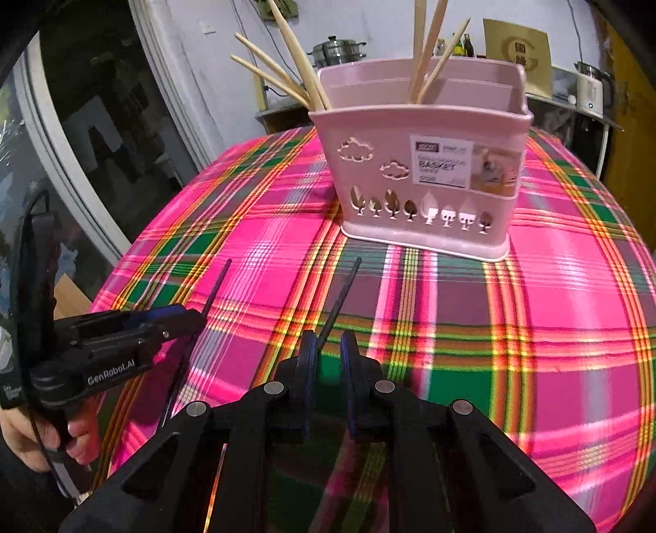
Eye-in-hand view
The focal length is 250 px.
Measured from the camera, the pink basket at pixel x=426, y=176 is 14.4 cm away.
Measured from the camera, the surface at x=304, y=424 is 6.6 cm away.
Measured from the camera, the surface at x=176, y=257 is 27.7 cm away.
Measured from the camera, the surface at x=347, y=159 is 16.3 cm away.
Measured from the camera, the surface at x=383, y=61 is 15.9 cm away.
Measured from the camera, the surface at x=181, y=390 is 15.3 cm away.
